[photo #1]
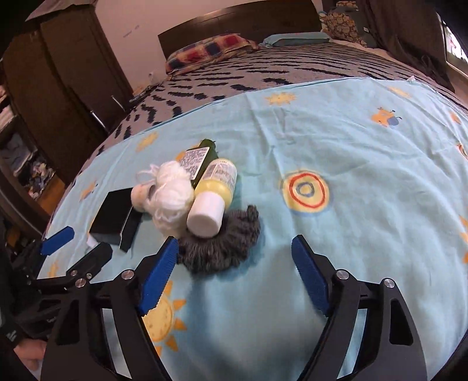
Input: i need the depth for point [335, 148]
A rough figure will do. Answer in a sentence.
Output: The camera's distance to point [335, 148] comes out to 0.16 metres.
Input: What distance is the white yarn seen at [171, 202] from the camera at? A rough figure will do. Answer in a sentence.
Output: The z-distance from the camera to the white yarn seen at [171, 202] is 0.12 metres.
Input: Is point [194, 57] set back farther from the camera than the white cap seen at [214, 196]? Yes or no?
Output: yes
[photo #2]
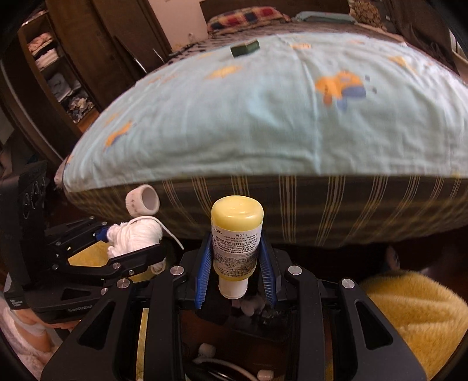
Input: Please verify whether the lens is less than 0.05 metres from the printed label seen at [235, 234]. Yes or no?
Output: no
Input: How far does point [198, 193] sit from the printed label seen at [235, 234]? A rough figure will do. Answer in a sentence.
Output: The distance separating the printed label seen at [235, 234] and point [198, 193] is roughly 0.09 metres.
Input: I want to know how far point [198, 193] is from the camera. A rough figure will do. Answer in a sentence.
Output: Judging by eye, point [198, 193] is 0.17 metres from the camera.
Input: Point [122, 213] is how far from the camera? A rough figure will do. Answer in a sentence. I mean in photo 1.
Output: Seen from the camera, point [122, 213] lies at a depth of 0.18 metres.
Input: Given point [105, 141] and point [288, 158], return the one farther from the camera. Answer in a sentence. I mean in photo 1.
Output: Of point [105, 141] and point [288, 158], the one farther from the camera is point [105, 141].
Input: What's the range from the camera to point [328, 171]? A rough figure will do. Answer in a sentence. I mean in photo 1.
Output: From the lens, point [328, 171] is about 0.14 metres away.
